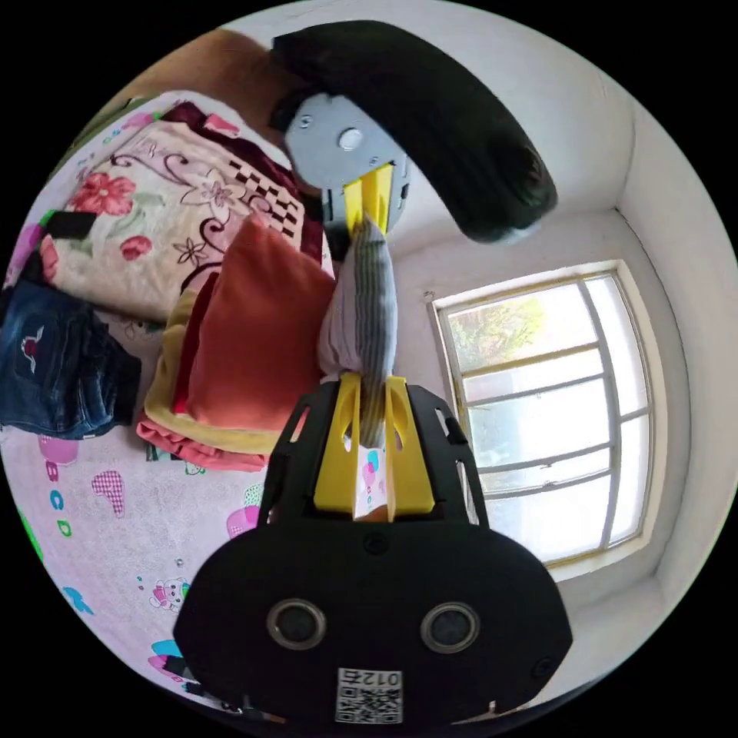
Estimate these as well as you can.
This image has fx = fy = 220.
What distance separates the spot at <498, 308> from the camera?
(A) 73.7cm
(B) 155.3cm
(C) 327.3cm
B
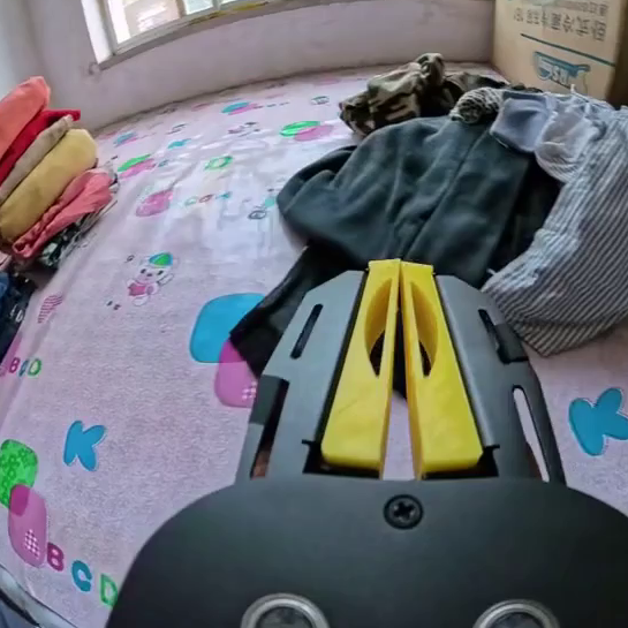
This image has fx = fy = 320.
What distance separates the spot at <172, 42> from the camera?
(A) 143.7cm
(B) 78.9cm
A
